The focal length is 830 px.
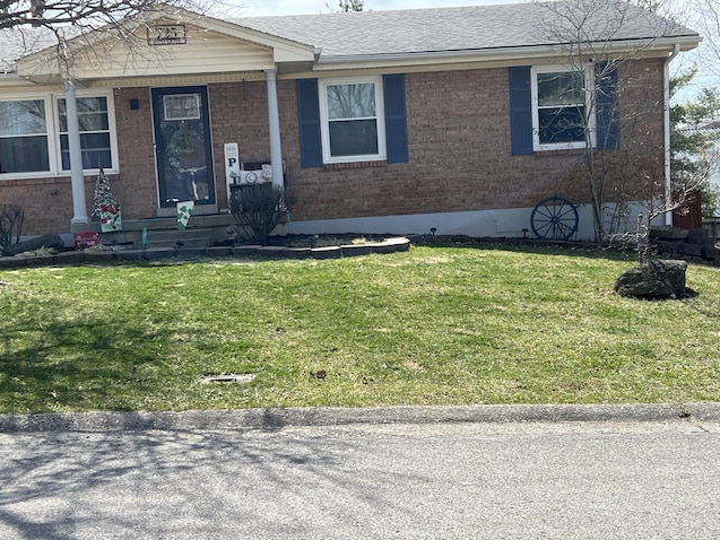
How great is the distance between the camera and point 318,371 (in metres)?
7.25

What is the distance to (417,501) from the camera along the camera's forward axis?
15.4 feet

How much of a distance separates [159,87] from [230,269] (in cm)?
566

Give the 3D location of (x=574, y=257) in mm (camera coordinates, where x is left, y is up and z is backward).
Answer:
(-3302, 200, -12830)

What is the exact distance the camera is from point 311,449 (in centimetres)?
566

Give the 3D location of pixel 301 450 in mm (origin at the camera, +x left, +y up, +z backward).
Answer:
(397, -1217, -5633)

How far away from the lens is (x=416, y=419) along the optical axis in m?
6.29

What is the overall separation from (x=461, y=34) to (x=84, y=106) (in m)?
7.24

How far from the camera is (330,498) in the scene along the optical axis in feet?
15.6

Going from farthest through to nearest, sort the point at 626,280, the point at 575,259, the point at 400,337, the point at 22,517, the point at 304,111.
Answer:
1. the point at 304,111
2. the point at 575,259
3. the point at 626,280
4. the point at 400,337
5. the point at 22,517

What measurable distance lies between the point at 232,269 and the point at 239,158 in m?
4.58

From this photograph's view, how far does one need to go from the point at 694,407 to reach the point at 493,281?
432 centimetres

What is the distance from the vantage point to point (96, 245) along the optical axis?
1335 cm

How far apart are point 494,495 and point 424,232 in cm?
1103

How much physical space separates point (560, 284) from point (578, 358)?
308cm

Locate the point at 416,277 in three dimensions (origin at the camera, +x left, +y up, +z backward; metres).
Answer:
(-0.72, -0.09, -10.67)

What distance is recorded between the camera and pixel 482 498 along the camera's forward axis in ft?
15.5

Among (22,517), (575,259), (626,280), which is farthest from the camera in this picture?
(575,259)

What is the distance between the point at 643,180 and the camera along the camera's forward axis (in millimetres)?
15644

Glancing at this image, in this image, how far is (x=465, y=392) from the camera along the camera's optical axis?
6.73 meters

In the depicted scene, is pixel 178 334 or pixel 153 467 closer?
pixel 153 467

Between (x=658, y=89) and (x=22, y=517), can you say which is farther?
(x=658, y=89)

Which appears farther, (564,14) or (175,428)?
(564,14)
